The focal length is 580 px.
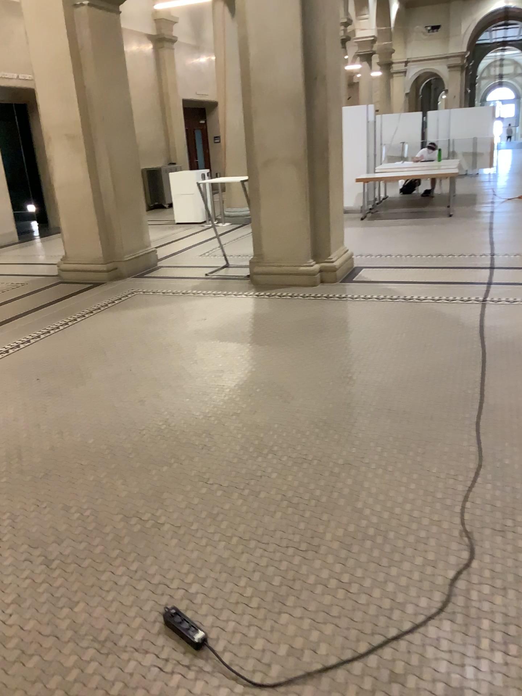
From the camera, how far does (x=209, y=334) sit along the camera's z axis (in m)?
4.78

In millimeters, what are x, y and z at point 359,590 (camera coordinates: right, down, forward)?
(343, 864, 2014)

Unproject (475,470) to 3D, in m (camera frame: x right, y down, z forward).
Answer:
(0.98, 0.59, 2.64)

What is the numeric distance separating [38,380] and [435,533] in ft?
9.59

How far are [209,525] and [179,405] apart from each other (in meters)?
1.21

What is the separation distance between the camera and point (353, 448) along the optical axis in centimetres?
291

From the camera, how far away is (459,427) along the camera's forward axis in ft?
9.97

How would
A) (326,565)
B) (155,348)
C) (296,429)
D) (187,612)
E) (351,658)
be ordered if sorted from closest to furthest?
(351,658), (187,612), (326,565), (296,429), (155,348)

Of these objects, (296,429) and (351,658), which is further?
(296,429)

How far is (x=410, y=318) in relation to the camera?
476 centimetres

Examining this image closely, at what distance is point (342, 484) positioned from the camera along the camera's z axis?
262 centimetres

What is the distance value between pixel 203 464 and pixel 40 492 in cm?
77

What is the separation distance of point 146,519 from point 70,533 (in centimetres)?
32

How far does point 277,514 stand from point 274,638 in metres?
0.64

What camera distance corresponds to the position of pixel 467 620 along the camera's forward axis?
1861mm

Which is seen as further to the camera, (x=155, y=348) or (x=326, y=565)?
(x=155, y=348)

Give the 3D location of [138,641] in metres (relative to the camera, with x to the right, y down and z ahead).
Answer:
(-0.39, 0.97, 1.88)

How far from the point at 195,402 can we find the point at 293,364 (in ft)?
2.68

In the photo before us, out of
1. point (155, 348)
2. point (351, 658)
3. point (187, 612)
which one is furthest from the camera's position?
point (155, 348)

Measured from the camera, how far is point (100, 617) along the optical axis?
6.52 ft

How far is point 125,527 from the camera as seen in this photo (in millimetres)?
2439

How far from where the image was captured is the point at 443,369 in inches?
147
